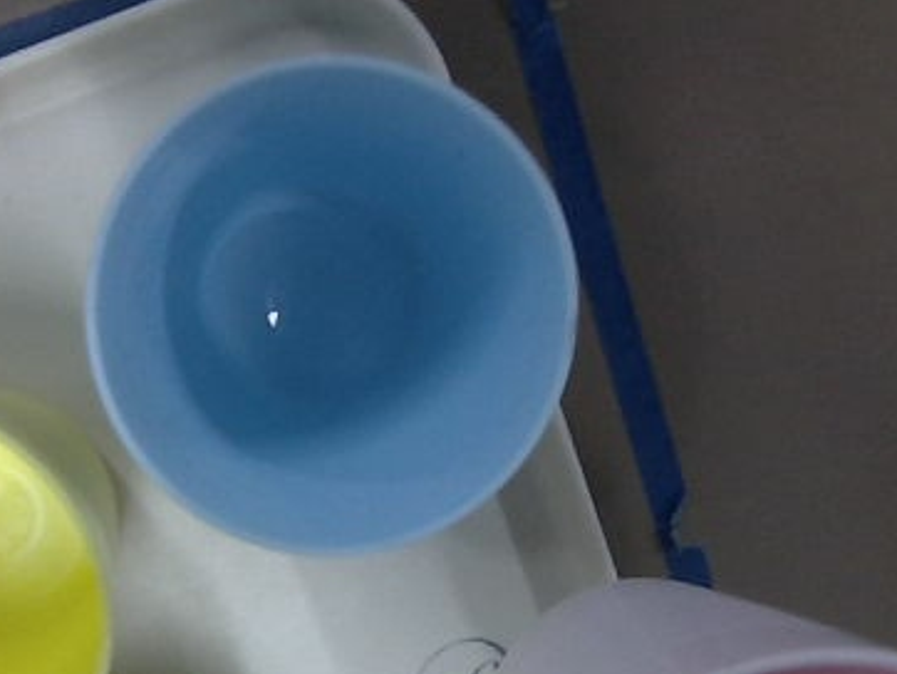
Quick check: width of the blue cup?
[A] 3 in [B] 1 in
A
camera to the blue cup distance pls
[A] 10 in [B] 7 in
A
